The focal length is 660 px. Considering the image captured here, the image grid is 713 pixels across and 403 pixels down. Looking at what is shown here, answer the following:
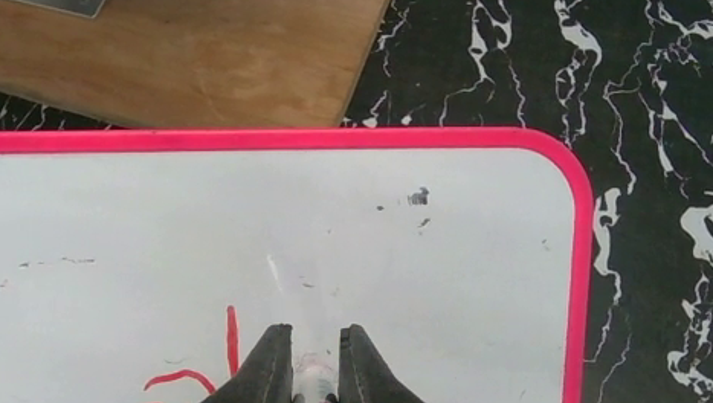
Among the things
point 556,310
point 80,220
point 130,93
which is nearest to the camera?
point 80,220

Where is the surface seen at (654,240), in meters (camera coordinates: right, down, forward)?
(0.157, 0.021, 0.358)

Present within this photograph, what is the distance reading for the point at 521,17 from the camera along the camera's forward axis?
42.6cm

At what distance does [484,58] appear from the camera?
1.354 ft

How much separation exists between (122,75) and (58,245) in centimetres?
25.0

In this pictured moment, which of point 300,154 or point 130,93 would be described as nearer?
point 300,154

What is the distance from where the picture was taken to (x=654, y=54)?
16.21 inches

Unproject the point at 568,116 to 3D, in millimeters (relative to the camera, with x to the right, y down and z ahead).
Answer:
(122, -48, 393)

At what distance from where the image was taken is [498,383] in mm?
193

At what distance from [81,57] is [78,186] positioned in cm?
26.5

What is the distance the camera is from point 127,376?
178 mm

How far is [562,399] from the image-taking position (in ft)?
0.64

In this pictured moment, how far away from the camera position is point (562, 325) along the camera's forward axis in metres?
0.19

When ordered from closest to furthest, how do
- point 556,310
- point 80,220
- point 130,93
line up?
1. point 80,220
2. point 556,310
3. point 130,93

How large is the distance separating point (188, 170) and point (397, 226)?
59 mm

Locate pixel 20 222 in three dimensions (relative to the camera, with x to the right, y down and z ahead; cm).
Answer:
(-8.9, 0.5, 17.0)

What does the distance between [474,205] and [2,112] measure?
335 mm

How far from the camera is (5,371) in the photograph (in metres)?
0.17

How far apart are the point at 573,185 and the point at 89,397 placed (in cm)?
14.8

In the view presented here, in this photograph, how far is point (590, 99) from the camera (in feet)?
1.31

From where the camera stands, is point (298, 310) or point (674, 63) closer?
point (298, 310)
